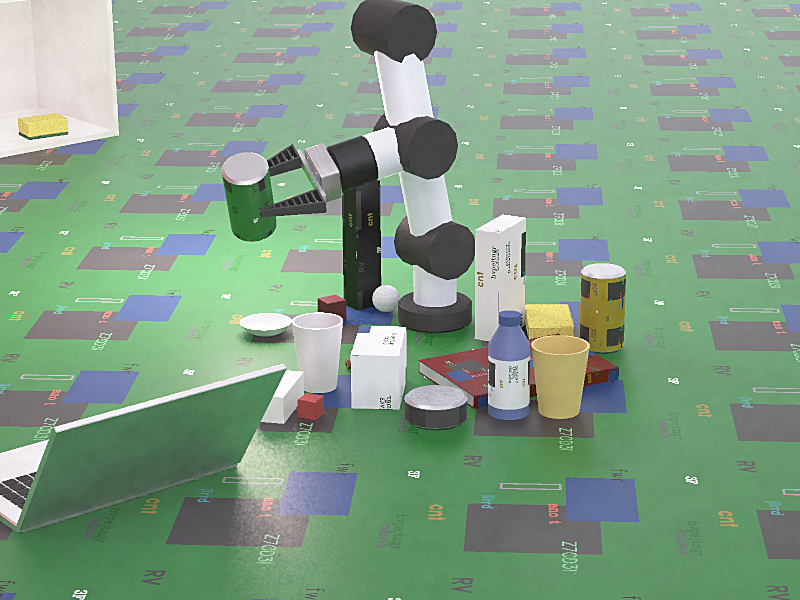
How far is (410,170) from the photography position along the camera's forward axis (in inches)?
108.49

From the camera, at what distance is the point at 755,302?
10.042ft

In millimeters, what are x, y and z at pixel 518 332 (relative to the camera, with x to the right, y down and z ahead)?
(159, 43, 2576)

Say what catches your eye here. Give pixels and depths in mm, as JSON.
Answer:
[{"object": "block", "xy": [332, 306], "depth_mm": 2973}]

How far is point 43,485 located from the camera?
87.10 inches

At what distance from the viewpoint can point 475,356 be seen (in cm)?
277.9

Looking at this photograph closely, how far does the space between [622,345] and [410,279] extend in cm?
46.9

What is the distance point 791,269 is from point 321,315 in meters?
0.92

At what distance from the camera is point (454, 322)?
2933mm

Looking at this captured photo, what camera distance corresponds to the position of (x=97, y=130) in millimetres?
4157

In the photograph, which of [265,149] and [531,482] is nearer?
[531,482]

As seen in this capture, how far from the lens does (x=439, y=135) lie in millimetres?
2757

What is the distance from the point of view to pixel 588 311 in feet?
9.27

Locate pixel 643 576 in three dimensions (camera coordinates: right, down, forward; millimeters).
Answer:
(273, 310, 2155)

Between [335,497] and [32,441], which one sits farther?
[32,441]

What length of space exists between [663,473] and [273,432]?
1.709 feet

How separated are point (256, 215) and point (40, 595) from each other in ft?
2.53

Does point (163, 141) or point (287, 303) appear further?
point (163, 141)
